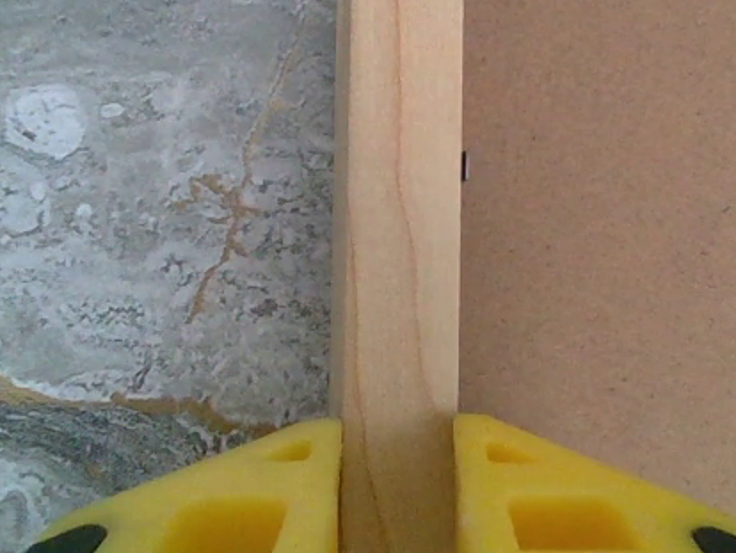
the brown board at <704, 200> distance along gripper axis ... 1.3 in
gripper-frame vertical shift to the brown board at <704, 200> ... Up: 0.9 in
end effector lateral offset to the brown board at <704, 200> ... Right: 2.0 in
